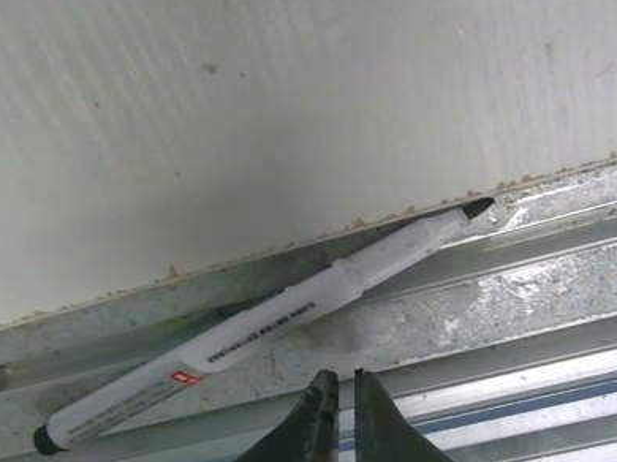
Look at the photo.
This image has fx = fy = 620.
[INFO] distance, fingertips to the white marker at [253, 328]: 1.1 in.
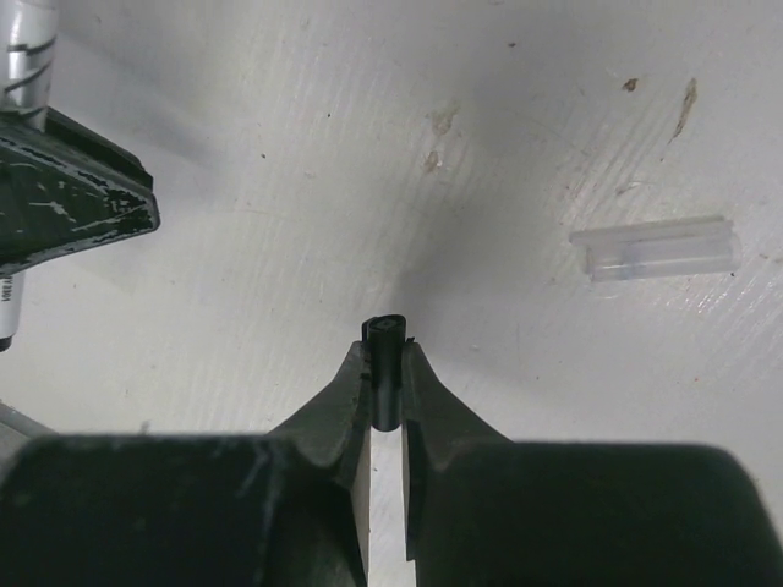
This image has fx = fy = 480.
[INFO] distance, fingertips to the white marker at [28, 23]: 4.6 in.
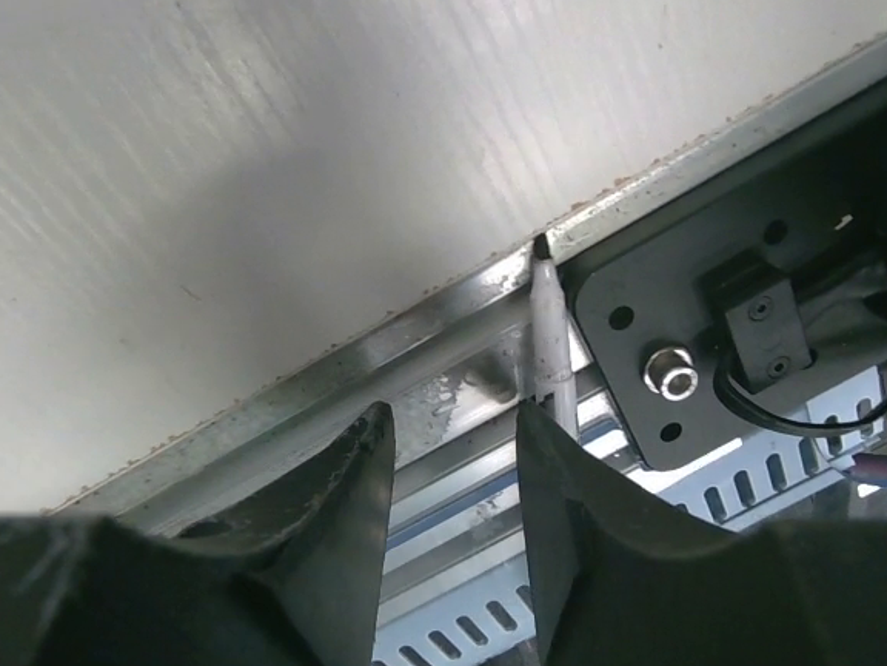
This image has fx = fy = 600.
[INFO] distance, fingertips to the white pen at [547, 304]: 1.4 in.
